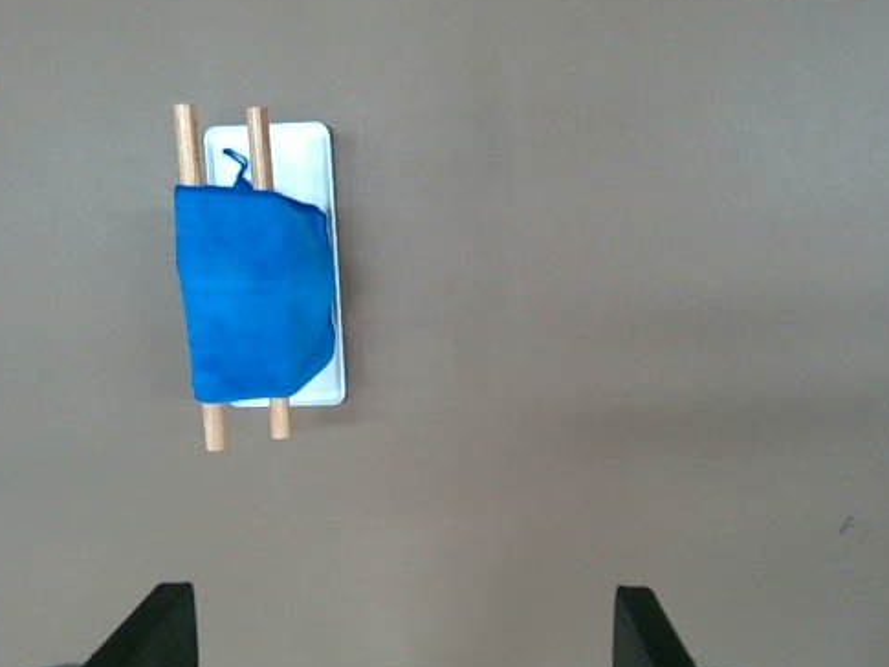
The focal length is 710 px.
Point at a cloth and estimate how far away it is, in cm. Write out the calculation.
Position in the image: (253, 257)
Opposite edges: (244, 180), (272, 396)
Size in pixels = √((272 - 244)² + (396 - 180)²) = 218 px
Physical size ≈ 15.5 cm
Depth = focal length × physical size / size in pixels = 710 × 15.5 / 218 = 50.5 cm
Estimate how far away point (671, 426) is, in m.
0.63
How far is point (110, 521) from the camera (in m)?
0.67
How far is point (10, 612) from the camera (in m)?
0.69
